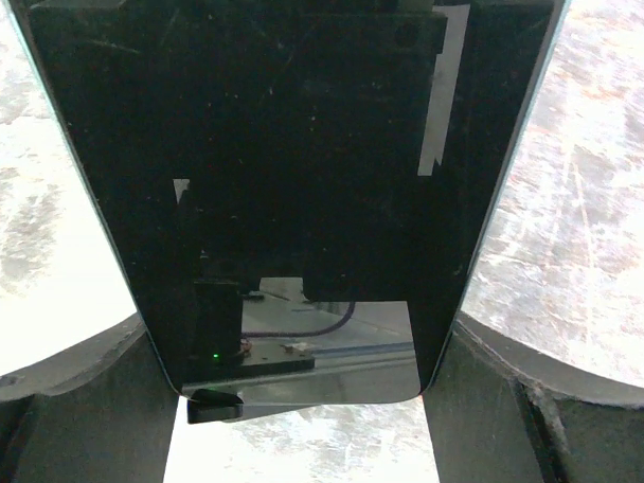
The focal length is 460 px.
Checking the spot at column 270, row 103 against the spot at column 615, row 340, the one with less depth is the spot at column 270, row 103.
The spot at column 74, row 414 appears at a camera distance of 7.1cm.
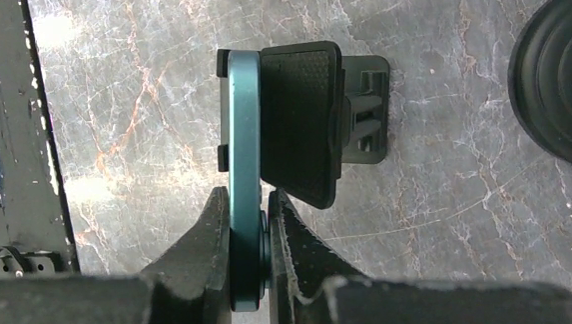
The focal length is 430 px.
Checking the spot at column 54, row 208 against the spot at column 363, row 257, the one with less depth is the spot at column 363, row 257.
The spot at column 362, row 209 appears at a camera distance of 30.2cm.
